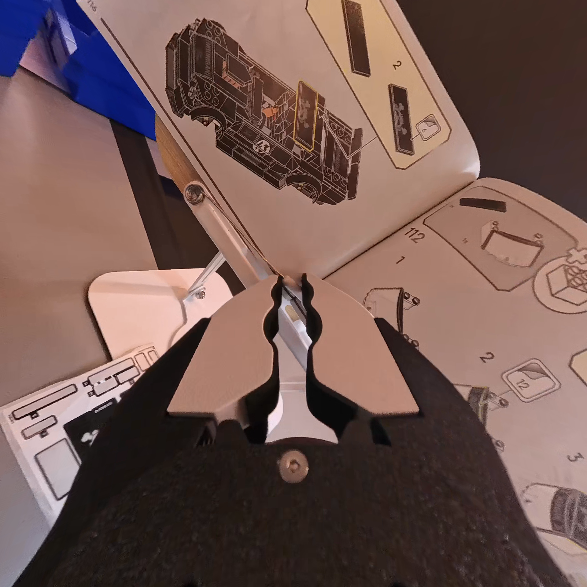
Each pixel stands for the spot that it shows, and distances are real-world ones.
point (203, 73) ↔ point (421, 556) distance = 18.9 cm
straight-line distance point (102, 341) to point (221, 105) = 20.7 cm
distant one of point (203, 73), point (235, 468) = point (203, 73)
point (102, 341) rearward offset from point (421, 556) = 17.4 cm
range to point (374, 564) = 3.8 cm
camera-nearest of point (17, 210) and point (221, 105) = point (221, 105)
